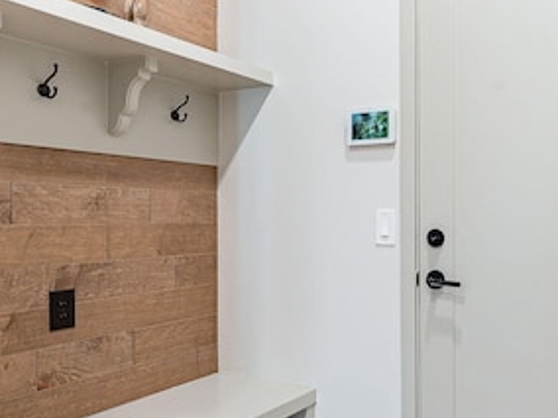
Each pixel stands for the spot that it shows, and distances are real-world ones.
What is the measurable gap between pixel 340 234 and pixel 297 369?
0.56 m

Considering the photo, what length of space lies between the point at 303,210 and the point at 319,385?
67 cm

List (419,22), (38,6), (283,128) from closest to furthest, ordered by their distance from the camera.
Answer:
(38,6) → (419,22) → (283,128)

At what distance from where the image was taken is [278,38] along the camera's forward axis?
2.27 m

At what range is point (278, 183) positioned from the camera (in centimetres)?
226

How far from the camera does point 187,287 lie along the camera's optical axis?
2.36 metres

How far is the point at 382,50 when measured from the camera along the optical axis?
1966mm

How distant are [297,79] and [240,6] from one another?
45 centimetres

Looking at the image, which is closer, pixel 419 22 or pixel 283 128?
pixel 419 22

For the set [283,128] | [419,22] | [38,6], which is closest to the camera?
[38,6]

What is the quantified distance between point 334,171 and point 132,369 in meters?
1.02

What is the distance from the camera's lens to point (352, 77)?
2044 mm

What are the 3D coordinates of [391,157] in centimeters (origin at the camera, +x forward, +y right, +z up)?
(194, 41, 18)

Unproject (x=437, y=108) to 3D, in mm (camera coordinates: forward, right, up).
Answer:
(1830, 546, 347)

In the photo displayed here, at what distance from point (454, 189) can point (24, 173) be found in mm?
1334

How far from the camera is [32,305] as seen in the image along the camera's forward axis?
1.92 meters

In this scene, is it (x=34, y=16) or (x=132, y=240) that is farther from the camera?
(x=132, y=240)

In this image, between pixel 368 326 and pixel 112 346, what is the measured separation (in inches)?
34.9

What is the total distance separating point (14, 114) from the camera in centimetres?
187

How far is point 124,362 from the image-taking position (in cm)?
215

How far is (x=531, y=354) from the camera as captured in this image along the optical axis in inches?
63.5

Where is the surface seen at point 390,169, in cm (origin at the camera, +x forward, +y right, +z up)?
(195, 40, 14)
